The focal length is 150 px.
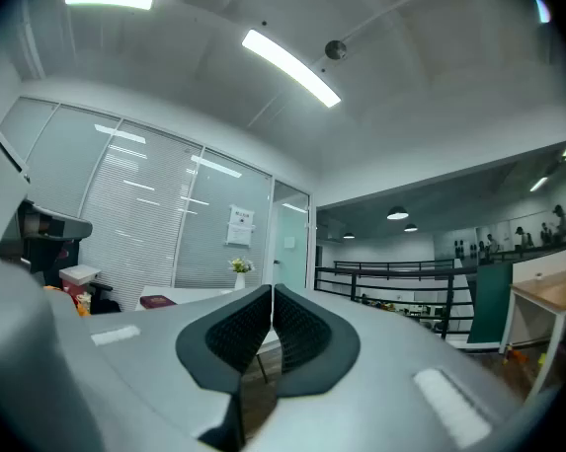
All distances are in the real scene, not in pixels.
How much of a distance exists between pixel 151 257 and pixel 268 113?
2.64 meters

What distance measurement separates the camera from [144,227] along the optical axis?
44.06 inches

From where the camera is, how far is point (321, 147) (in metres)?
2.93

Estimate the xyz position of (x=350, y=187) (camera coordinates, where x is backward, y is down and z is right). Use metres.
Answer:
(-2.339, -0.637, 1.127)

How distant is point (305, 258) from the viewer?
8.379 feet

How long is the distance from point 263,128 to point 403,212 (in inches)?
129.74

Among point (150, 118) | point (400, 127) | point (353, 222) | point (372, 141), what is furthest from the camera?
point (353, 222)

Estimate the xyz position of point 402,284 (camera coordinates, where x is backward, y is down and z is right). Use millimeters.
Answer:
(-4729, 2288, 4520)

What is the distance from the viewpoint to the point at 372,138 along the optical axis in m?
2.05

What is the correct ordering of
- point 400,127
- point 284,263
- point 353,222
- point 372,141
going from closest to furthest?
point 400,127, point 372,141, point 284,263, point 353,222

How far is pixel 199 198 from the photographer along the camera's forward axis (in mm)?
1494

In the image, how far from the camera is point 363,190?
2142 mm

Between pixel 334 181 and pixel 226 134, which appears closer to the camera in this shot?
pixel 226 134

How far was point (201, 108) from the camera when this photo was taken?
1486 millimetres

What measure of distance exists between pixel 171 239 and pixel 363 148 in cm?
302.3

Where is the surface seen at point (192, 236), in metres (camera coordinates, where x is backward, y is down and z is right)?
(-1.425, 0.122, -0.955)

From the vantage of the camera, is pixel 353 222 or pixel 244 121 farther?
pixel 353 222

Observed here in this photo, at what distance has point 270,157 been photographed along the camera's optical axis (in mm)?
2182

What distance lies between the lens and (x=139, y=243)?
1079mm

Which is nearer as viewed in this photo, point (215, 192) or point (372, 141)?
point (215, 192)

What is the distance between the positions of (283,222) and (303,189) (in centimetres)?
75.4

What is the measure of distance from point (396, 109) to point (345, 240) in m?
5.46

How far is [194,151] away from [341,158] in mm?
2421
